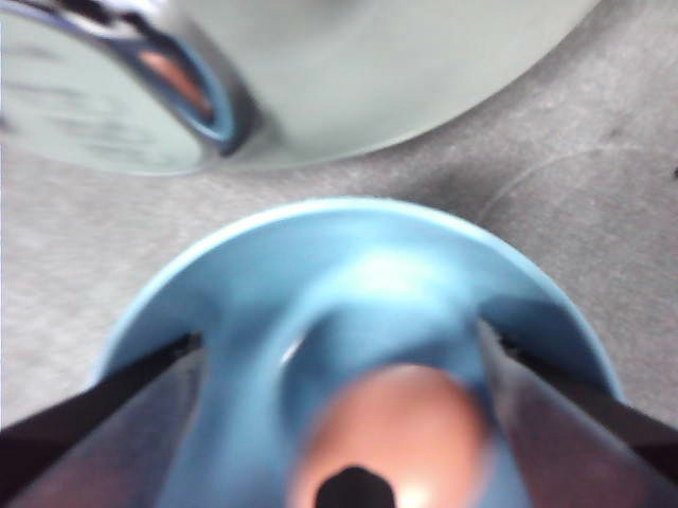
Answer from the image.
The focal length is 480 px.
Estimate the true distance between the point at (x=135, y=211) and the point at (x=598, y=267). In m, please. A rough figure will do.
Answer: 0.15 m
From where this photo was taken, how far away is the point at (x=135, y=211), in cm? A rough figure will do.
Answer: 16 cm
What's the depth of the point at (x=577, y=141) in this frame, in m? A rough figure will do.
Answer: 0.16 m
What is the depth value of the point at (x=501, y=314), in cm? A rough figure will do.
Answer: 13 cm
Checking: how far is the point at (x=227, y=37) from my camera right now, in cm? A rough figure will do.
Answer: 8 cm
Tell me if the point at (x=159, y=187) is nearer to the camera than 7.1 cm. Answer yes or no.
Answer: No
